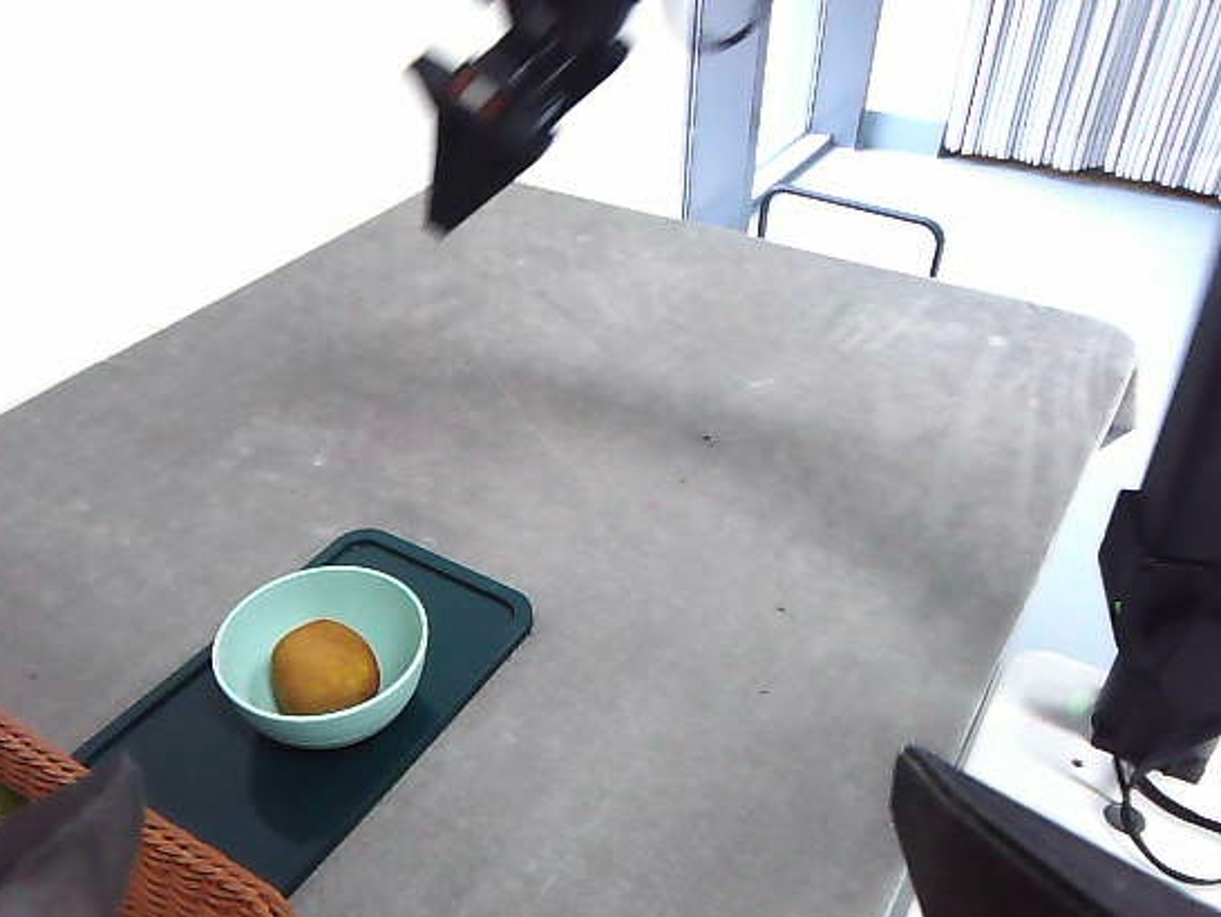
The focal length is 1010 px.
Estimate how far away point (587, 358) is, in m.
0.92
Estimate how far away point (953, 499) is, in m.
0.74
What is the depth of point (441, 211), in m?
0.64
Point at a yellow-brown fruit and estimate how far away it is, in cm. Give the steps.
Location: (325, 667)
Opposite edges: (271, 667), (379, 667)
Size in the image = 379 - 271 = 108 px
Actual size ≈ 6.0 cm
Distance from the camera = focal length × actual size / size in the image = 1010 × 6.0 / 108 = 56.1 cm
